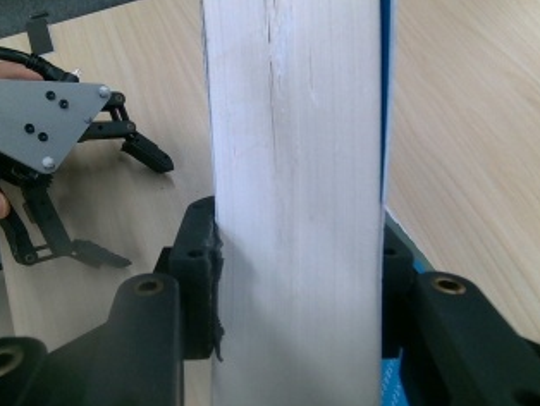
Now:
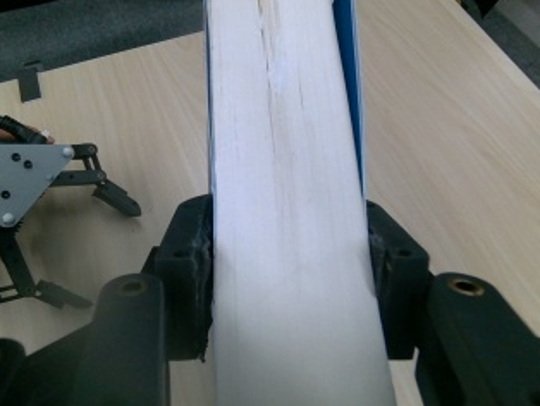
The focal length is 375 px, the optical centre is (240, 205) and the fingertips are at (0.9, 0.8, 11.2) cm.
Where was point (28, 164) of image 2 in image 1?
[64, 103]
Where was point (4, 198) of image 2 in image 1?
[42, 141]
